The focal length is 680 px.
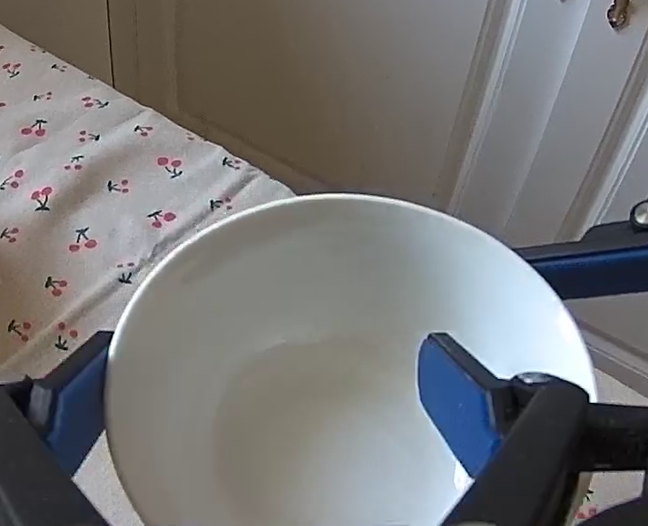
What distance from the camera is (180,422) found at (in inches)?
5.87

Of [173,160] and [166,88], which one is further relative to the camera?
[166,88]

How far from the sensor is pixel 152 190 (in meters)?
0.352

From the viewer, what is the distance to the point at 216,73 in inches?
34.95

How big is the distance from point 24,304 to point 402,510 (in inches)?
8.33

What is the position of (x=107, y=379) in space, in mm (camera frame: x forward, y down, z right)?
(128, 24, -42)

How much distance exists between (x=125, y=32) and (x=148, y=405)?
2.998ft

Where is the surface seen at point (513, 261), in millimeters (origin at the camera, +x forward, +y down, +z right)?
(159, 0, 45)

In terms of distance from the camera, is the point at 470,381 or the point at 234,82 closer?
the point at 470,381

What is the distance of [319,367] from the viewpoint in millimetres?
172

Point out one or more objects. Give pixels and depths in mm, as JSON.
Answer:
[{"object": "cherry-print tablecloth", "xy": [65, 190], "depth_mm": 336}]

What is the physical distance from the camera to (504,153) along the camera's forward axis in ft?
2.325

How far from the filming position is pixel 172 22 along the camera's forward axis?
0.870 m

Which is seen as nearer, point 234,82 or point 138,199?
point 138,199

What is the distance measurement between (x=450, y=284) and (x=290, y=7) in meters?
0.658

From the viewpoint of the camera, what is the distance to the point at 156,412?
14.2 cm

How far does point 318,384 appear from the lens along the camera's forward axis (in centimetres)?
17.0

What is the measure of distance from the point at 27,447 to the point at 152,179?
0.963 feet
